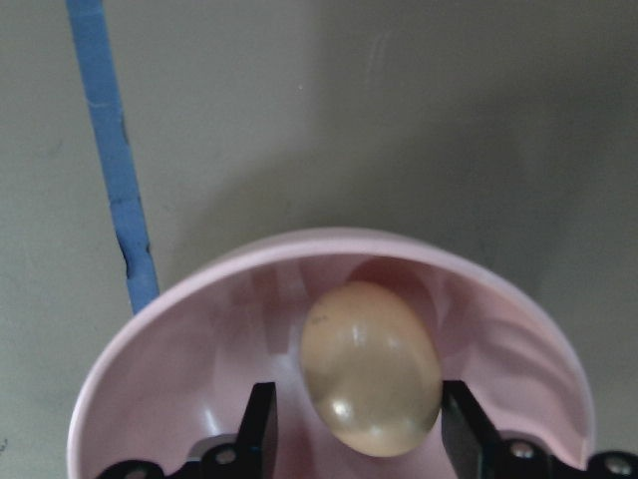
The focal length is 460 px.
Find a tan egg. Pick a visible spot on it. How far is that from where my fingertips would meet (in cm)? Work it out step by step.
Where the fingertips would meet: at (357, 407), depth ≈ 16.0 cm
Tan egg: at (371, 368), depth ≈ 12.8 cm
Ahead = object depth - fingertip depth = 12.8 - 16.0 = -3.2 cm
Right of the fingertips ≈ 0.1 cm
Down from the fingertips ≈ -2.2 cm
Straight-line distance = √(ahead² + right² + down²) = √((-3.2)² + 0.1² + (-2.2)²) = 3.9 cm
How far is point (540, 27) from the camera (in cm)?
13.8
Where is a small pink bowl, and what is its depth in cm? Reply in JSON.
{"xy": [169, 384], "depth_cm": 14.1}
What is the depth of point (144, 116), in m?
0.140
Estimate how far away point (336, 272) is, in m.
0.147
